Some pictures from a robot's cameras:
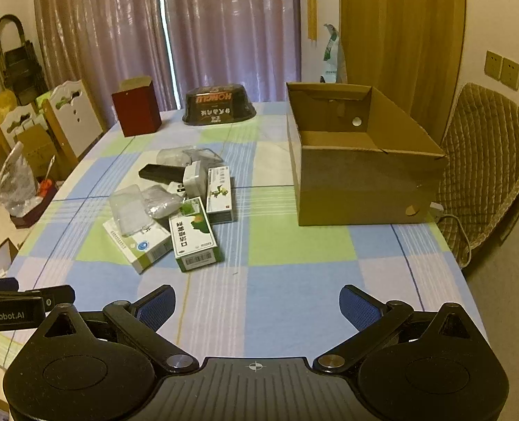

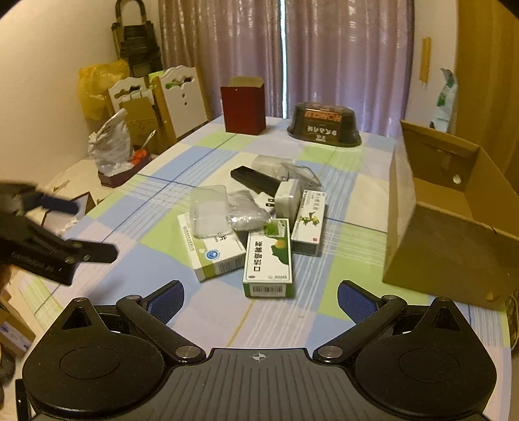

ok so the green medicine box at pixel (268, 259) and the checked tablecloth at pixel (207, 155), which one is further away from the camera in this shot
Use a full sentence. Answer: Given the green medicine box at pixel (268, 259) and the checked tablecloth at pixel (207, 155), the farther one from the lens is the checked tablecloth.
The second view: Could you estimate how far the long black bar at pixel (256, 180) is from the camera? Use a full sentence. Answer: The image puts the long black bar at pixel (256, 180) at a depth of 44.1 centimeters.
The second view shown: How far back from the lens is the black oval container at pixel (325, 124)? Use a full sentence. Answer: The image puts the black oval container at pixel (325, 124) at a depth of 57.5 centimeters.
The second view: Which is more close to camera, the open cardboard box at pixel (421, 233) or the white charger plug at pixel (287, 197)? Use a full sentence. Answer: Measured from the camera, the closer of the open cardboard box at pixel (421, 233) and the white charger plug at pixel (287, 197) is the open cardboard box.
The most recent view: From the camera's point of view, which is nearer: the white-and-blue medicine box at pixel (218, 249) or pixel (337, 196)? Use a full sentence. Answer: Comparing how far the white-and-blue medicine box at pixel (218, 249) and pixel (337, 196) are from the camera, the nearer is the white-and-blue medicine box at pixel (218, 249).
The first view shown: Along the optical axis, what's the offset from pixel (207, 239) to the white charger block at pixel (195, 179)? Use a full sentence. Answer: Taking pixel (207, 239) as the reference, the white charger block at pixel (195, 179) is farther away by 5.8 centimeters.
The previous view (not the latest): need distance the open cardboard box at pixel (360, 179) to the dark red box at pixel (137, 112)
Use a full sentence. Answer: From the open cardboard box at pixel (360, 179) to the dark red box at pixel (137, 112) it is 60.2 centimeters.
